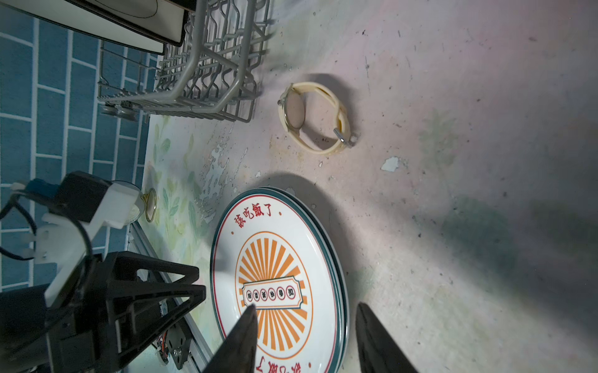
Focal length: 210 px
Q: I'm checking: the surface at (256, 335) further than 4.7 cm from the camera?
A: Yes.
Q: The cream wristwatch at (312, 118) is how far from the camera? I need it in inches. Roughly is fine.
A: It's 8 in away.
